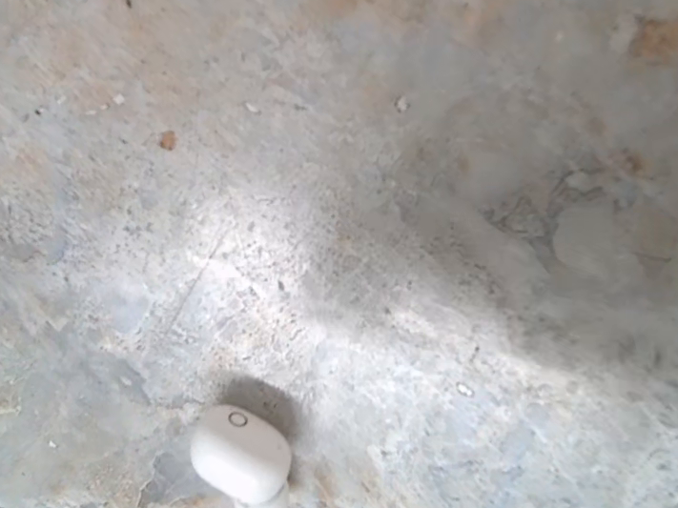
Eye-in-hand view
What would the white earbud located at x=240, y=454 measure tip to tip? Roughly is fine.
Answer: about 3 cm
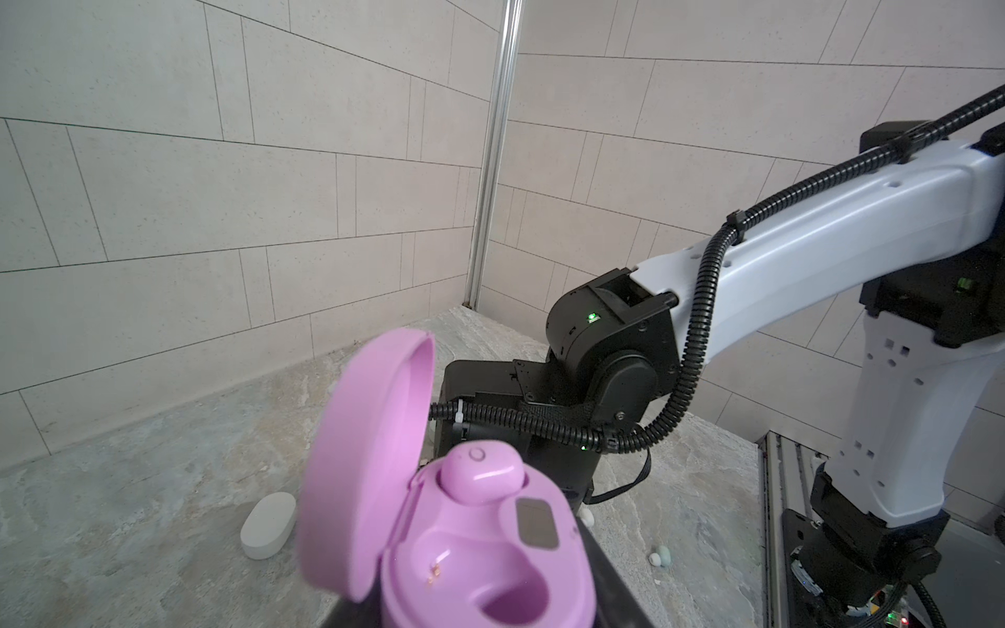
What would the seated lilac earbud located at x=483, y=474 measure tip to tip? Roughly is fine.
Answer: about 2 cm
